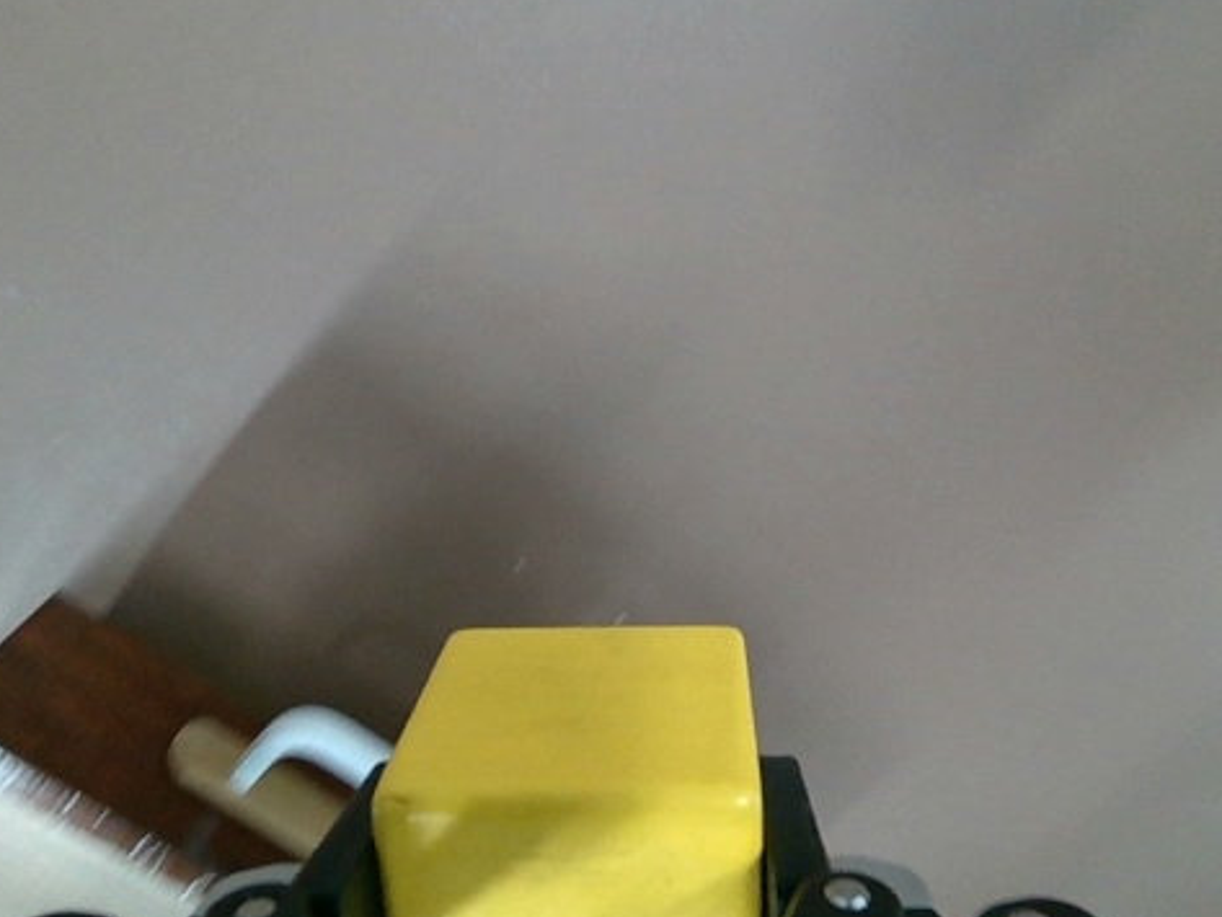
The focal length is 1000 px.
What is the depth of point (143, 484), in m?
0.433
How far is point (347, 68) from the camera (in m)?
0.385
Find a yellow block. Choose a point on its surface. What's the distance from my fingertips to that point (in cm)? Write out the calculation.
Where the fingertips would meet: at (583, 807), depth ≈ 16.4 cm
Yellow block: at (567, 807), depth ≈ 12.6 cm
Forward = object depth - fingertip depth = 12.6 - 16.4 = -3.8 cm
Right of the fingertips ≈ 0.0 cm
Down from the fingertips ≈ -1.4 cm
Distance = sqrt(forward^2 + right^2 + down^2) = sqrt((-3.8)^2 + 0.0^2 + (-1.4)^2) = 4.0 cm
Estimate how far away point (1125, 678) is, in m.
0.508
